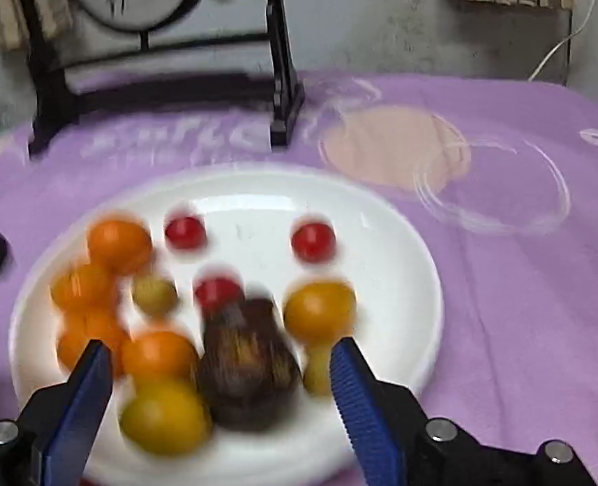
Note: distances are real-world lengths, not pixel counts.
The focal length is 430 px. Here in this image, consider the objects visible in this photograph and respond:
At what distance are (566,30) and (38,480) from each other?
123.6 centimetres

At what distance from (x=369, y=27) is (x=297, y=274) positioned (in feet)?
2.977

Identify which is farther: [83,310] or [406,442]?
[83,310]

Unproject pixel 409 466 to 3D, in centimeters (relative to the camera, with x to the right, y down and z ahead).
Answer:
(2.2, 4.1, 7.1)

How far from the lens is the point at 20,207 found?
377 mm

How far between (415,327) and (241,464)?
11.1 cm

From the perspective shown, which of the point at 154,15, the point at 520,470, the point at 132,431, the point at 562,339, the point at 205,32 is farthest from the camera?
the point at 205,32

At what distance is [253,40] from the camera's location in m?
0.449

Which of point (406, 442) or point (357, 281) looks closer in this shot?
point (406, 442)

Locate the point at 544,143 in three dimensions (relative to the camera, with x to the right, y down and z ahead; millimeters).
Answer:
(263, -101, 391)

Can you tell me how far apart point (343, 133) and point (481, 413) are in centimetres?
32.1

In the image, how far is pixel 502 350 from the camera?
8.80 inches

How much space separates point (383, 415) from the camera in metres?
0.085

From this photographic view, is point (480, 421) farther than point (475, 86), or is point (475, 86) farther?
point (475, 86)

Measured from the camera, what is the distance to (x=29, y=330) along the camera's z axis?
21.9 cm

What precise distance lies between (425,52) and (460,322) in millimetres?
942

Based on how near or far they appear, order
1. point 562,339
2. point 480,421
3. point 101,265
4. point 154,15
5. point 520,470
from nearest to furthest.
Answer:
point 520,470
point 480,421
point 562,339
point 101,265
point 154,15

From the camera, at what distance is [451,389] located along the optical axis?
8.26 inches

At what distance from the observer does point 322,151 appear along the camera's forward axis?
0.424 m

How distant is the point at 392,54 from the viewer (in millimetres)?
1009

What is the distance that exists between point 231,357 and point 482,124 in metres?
0.385

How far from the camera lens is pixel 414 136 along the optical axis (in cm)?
41.6

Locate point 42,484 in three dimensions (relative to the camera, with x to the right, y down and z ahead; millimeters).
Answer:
(-43, 43, 56)
